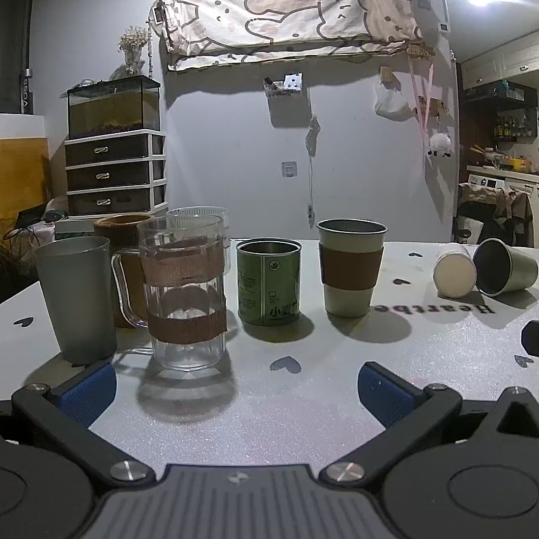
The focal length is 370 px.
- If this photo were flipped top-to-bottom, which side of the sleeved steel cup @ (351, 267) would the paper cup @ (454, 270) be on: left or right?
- right
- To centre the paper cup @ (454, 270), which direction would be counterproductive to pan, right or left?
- left
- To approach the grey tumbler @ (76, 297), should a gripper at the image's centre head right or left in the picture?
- left
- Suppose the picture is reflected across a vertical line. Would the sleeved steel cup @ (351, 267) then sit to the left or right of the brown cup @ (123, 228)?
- left
